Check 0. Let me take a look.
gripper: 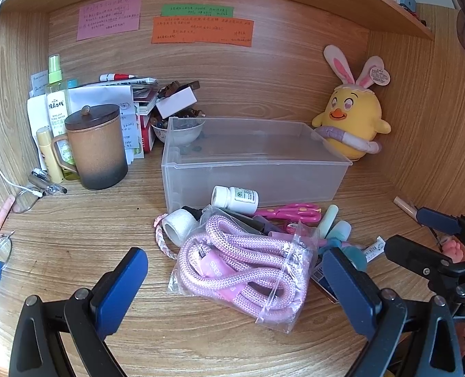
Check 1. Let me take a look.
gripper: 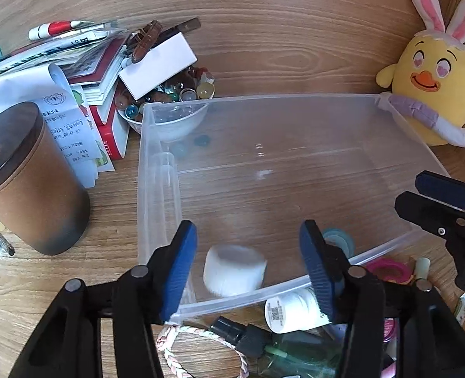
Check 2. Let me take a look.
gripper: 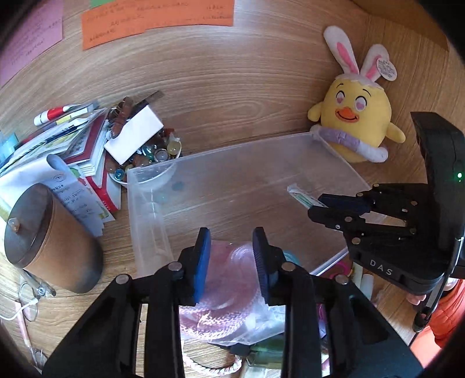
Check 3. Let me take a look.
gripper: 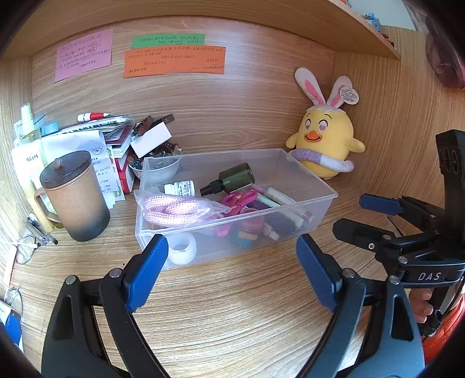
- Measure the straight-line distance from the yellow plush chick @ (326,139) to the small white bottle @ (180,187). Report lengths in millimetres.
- 310 mm
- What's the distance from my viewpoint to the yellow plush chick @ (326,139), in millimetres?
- 340 mm
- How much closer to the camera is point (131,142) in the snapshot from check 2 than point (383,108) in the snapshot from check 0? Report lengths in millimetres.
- 209 mm
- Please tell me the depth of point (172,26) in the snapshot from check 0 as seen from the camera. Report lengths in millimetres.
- 322 mm
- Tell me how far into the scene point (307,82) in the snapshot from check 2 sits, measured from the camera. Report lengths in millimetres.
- 293 mm
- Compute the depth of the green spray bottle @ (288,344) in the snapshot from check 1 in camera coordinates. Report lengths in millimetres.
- 122 mm
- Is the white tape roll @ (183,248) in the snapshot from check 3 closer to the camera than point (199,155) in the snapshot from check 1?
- yes
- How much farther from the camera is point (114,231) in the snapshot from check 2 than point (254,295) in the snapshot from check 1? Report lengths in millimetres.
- 94 mm
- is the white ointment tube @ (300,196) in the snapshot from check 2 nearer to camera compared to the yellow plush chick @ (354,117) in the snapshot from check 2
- yes
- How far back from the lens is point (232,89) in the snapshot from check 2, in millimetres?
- 260 mm
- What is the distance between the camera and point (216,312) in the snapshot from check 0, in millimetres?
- 166 mm
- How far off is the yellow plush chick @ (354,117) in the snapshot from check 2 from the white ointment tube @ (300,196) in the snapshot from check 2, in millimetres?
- 202 mm
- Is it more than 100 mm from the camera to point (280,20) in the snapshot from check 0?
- yes
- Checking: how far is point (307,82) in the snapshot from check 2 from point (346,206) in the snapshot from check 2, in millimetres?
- 272 mm
